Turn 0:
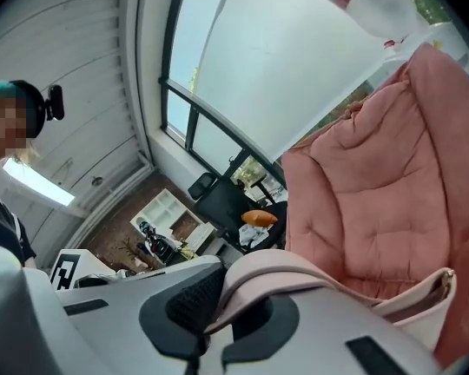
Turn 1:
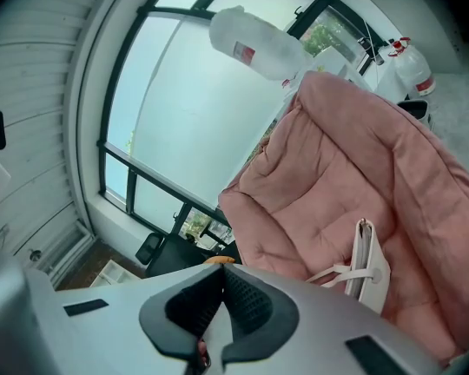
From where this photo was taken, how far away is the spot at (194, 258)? Roughly 1.22 metres
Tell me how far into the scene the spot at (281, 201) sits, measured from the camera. Roughly 0.51 metres
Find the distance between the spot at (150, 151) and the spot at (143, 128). Roughly 0.30 metres
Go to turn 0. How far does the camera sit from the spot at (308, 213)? Roughly 0.44 metres
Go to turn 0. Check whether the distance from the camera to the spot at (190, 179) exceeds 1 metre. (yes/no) Yes
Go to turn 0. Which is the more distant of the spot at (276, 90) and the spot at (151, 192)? The spot at (151, 192)
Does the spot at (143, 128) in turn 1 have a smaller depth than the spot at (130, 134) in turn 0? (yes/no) Yes
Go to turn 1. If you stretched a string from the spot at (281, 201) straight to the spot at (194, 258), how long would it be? Roughly 1.16 metres
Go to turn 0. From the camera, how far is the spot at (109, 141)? Roughly 1.79 metres
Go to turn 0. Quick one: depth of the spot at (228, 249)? Roughly 3.00 metres
